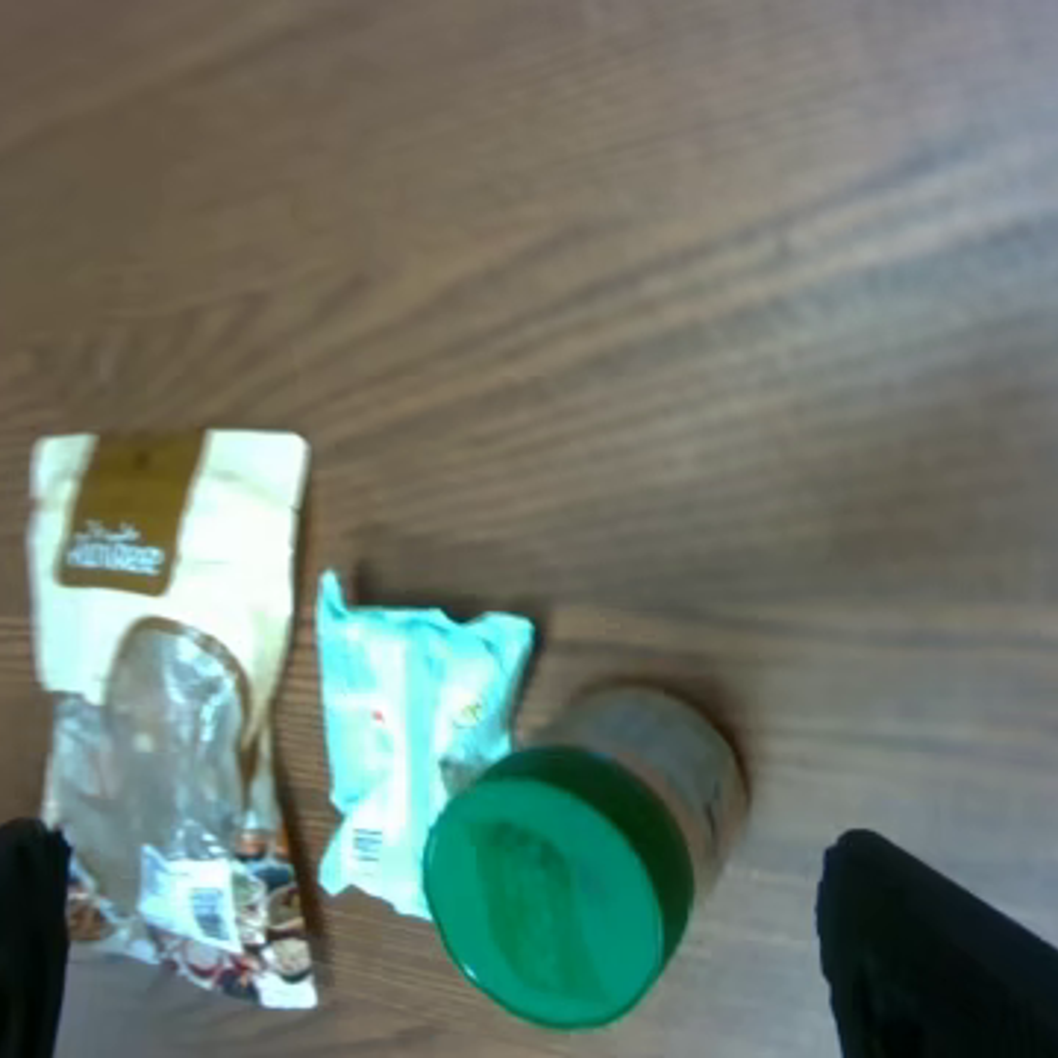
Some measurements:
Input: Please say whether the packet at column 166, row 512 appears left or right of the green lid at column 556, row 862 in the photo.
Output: Left
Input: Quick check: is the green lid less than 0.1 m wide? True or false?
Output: True
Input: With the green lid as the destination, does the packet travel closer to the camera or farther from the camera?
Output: Closer
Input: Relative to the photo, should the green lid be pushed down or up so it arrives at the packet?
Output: Up
